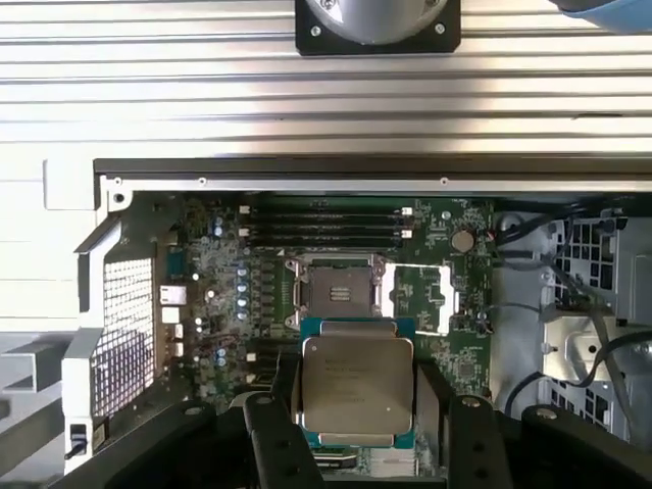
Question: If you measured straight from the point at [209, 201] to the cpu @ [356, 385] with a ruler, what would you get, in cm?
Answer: Approximately 27.4 centimetres.

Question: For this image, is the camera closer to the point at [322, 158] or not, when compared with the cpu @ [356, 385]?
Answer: No.

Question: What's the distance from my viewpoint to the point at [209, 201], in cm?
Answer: Approximately 38.2 centimetres.

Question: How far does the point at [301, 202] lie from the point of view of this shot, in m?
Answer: Approximately 0.379 metres.

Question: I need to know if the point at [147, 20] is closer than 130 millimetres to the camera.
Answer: No.

